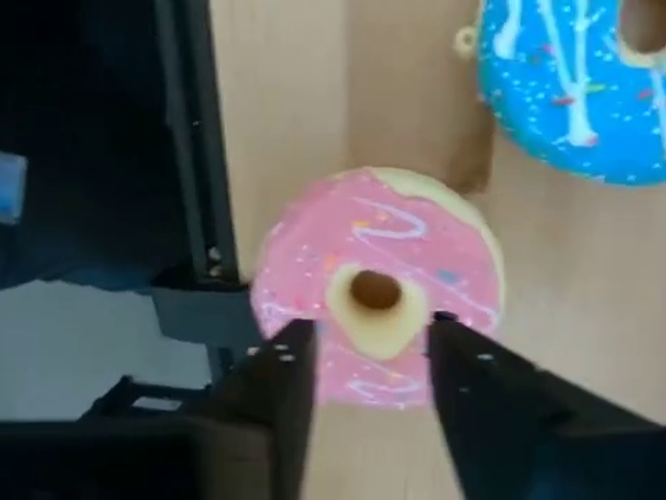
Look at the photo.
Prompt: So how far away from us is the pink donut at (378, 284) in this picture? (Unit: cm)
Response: 15.3 centimetres

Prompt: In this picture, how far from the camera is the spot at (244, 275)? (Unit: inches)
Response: 7.0 inches

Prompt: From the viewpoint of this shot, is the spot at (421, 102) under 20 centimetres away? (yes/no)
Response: yes

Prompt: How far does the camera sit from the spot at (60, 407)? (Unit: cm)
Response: 133.4 centimetres

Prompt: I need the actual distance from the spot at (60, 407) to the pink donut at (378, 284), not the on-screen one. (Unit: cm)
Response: 152.1 centimetres

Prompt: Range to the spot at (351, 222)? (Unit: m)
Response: 0.135 metres

